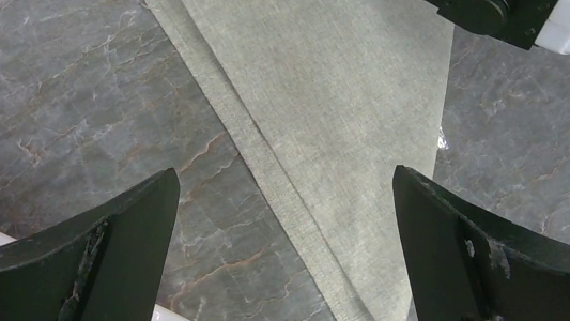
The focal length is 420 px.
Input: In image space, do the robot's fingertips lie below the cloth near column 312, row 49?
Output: yes
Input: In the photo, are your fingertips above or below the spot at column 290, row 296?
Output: above
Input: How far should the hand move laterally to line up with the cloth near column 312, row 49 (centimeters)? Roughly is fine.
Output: right by 2 cm
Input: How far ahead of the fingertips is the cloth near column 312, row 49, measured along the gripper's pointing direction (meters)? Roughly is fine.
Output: 0.21 m
